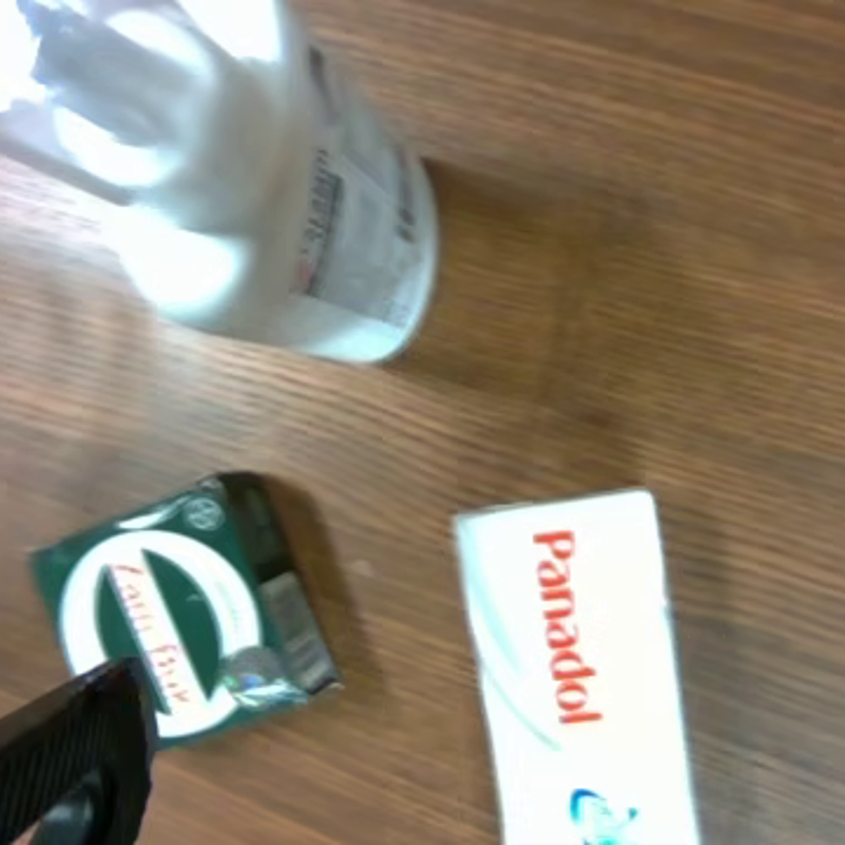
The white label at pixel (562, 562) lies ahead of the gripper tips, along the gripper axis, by 8.5 centimetres.
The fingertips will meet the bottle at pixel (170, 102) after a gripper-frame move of 5.0 centimetres to the left, 6.8 centimetres up and 4.2 centimetres forward.
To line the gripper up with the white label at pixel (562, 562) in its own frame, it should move 0.8 centimetres to the right and 3.9 centimetres down.
